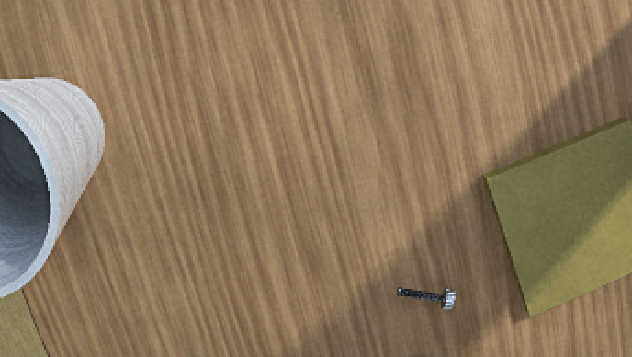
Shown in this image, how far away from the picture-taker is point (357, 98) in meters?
0.310

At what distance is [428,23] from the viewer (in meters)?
0.303

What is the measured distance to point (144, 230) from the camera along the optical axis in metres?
0.322

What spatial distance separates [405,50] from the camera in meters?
0.306

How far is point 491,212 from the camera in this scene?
0.325 metres

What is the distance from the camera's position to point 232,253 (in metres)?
0.326

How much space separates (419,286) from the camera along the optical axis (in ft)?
1.092
